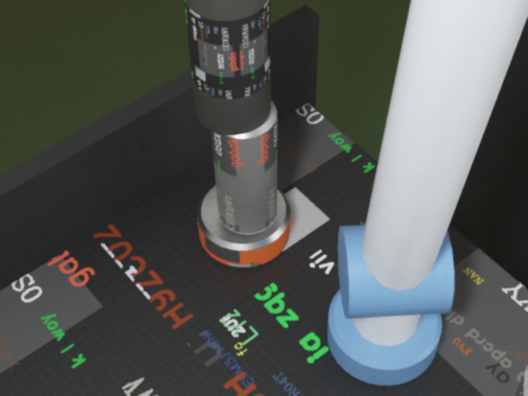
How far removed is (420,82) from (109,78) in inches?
64.49

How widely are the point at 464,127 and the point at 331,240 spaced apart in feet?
1.255

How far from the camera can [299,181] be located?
35.90 inches

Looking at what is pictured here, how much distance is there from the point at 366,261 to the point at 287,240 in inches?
7.27

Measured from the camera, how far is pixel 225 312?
2.692 ft

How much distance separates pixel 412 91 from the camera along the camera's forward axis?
48.3 cm

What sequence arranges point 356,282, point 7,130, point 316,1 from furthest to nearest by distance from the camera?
point 316,1 > point 7,130 > point 356,282

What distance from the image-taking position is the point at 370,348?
0.757 metres

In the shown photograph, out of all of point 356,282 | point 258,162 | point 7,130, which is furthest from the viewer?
point 7,130

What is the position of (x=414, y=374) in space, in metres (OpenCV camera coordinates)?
(0.124, 0.145, 0.769)

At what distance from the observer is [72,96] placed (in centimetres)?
201.0

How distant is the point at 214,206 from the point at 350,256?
0.653ft

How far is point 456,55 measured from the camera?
0.441 meters

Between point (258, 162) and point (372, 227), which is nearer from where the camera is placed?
point (372, 227)

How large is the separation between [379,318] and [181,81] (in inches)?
11.03

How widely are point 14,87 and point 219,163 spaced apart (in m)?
1.378

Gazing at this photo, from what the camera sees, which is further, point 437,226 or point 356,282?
point 356,282

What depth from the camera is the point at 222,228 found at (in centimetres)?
83.4

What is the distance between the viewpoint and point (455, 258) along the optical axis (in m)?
0.853

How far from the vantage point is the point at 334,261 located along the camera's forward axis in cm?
85.3

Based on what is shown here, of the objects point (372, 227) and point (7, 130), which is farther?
point (7, 130)

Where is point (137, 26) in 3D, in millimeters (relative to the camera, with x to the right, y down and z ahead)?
(-291, -393, 2147)

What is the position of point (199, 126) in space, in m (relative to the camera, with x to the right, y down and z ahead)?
(-0.061, -0.067, 0.879)
